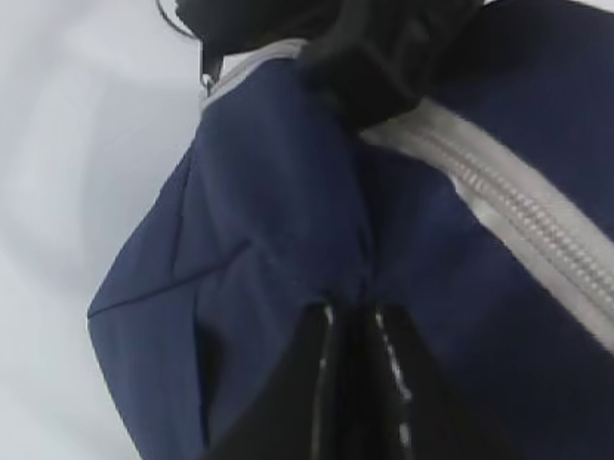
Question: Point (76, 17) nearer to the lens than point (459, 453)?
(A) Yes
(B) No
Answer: (B)

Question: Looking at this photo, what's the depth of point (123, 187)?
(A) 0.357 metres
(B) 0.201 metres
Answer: (A)

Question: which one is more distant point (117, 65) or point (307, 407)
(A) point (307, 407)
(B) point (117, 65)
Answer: (B)

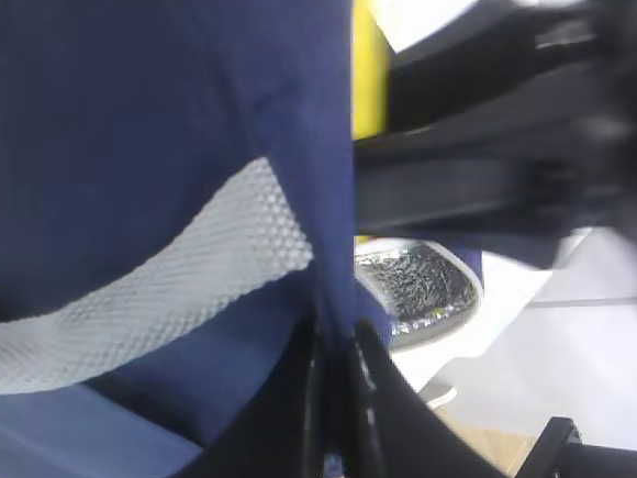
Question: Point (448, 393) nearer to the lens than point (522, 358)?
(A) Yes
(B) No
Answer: (B)

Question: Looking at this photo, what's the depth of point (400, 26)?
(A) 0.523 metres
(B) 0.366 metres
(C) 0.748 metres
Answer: (A)

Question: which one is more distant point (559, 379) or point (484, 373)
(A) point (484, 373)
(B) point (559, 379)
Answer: (A)

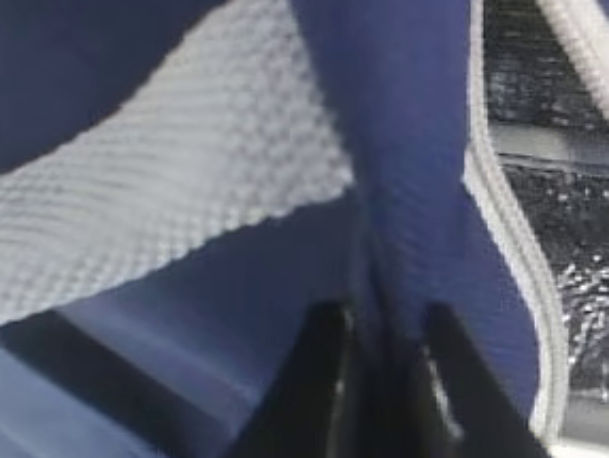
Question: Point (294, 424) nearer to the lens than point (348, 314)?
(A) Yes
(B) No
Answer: (A)

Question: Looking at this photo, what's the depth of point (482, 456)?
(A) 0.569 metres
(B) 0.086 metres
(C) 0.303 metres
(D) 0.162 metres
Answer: (B)

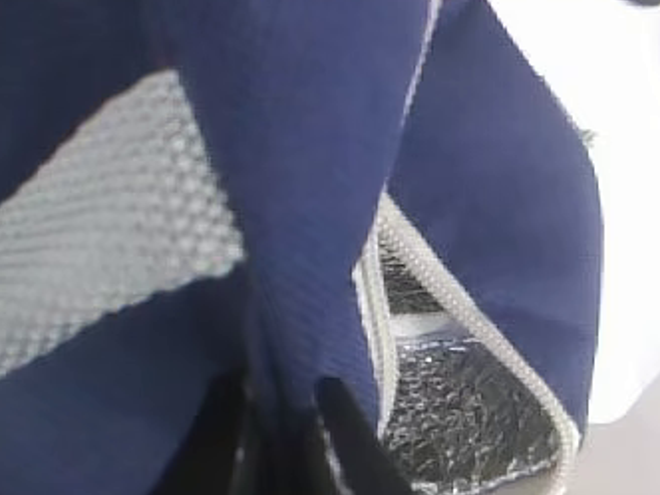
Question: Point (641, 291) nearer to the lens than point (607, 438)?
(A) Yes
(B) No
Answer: (A)

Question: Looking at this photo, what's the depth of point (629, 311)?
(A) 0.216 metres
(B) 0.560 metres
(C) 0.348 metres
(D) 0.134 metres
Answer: (B)

